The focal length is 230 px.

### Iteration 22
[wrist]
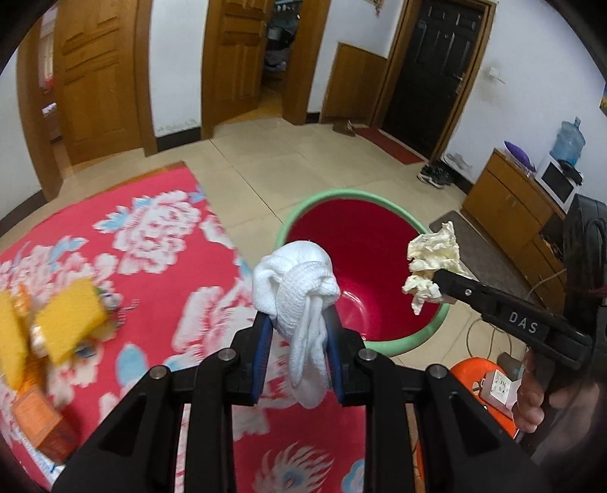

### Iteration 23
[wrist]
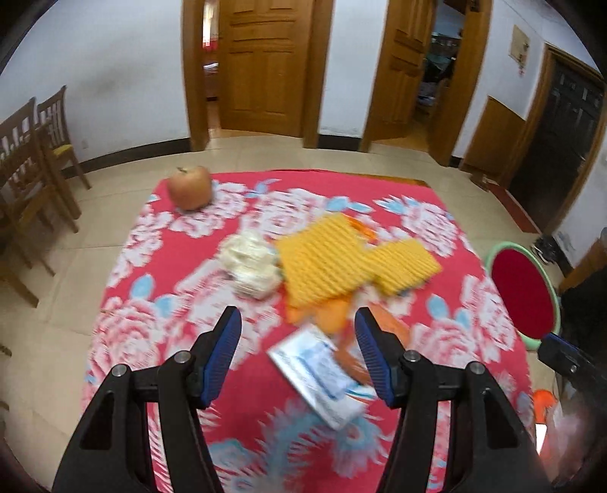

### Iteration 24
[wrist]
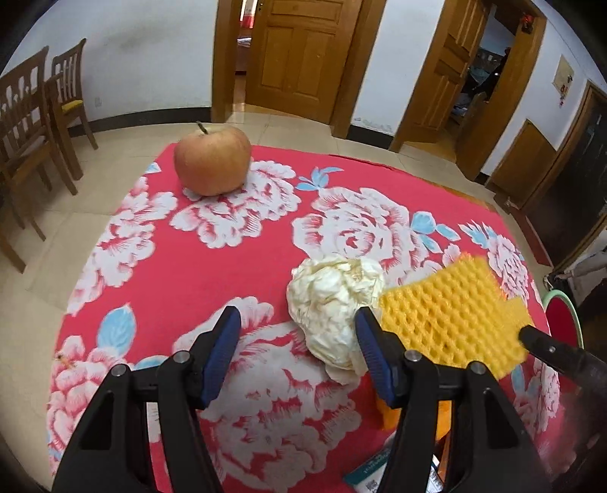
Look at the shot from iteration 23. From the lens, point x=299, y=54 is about 1.27 m away.
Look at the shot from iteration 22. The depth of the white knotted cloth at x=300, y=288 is 0.10 m.
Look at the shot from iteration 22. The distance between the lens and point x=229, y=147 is 1.49 m.
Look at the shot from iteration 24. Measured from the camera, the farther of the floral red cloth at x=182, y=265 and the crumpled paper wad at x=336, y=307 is the floral red cloth.
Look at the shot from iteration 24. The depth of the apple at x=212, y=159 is 0.17 m.
